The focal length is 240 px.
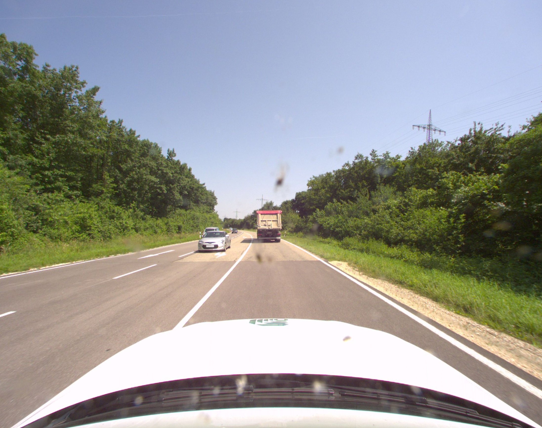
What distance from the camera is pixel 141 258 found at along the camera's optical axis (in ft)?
42.1

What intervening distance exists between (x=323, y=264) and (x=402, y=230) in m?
6.72

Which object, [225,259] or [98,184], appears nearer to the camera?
[225,259]

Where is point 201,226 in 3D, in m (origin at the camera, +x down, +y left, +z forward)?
(2.87, 15.63, 53.48)

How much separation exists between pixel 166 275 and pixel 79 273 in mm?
3380

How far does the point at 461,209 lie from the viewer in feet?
37.9

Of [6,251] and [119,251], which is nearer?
[6,251]

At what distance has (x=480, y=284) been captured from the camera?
548 cm

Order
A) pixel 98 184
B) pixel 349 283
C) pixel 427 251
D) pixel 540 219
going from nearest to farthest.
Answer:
pixel 349 283
pixel 540 219
pixel 427 251
pixel 98 184

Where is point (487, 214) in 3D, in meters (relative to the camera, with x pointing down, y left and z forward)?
(0.04, -11.02, 12.51)

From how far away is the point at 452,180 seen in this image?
16.4 metres

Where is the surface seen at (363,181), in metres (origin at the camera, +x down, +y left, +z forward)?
(-4.48, -13.18, 34.93)

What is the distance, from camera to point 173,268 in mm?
9308

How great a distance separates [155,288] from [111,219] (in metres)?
21.9

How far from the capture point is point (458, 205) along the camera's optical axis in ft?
38.4

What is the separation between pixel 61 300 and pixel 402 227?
1808 cm

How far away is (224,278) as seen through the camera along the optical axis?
7.34 m

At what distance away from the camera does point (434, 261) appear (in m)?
9.33

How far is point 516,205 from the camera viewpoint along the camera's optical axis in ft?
32.2

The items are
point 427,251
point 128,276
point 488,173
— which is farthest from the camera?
point 488,173

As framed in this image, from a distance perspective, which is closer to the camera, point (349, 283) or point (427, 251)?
point (349, 283)

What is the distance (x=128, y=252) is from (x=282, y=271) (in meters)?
12.6

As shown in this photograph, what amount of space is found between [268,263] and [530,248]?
31.8ft
